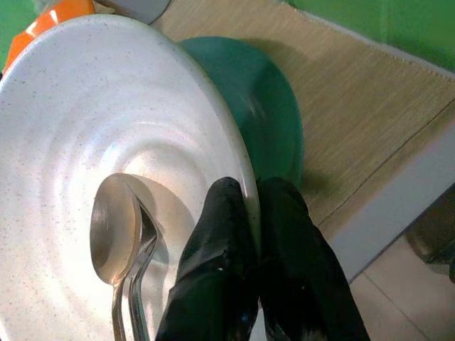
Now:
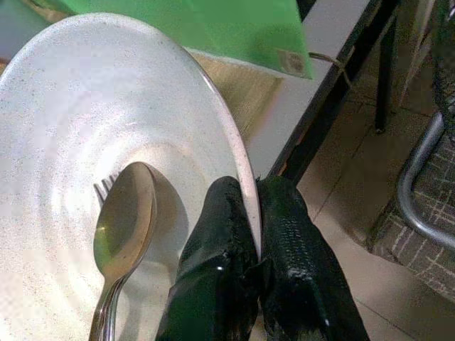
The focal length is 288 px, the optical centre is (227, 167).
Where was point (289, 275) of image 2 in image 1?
on the gripper
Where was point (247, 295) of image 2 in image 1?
on the gripper
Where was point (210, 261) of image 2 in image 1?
on the gripper
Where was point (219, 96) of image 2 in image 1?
moved
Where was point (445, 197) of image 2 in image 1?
out of view
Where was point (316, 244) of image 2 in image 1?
on the gripper
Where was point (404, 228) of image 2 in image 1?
out of view
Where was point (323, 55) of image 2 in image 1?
out of view
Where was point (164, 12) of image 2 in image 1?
out of view
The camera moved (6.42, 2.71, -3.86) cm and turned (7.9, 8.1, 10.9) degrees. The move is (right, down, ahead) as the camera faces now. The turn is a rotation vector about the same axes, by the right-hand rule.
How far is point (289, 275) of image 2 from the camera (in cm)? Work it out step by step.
Match in image 1: it moves with the camera, so can't triangulate
Depth by eye ≈ 5.8 cm
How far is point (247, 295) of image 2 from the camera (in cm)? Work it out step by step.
Match in image 1: it moves with the camera, so can't triangulate
Depth by eye ≈ 6.4 cm
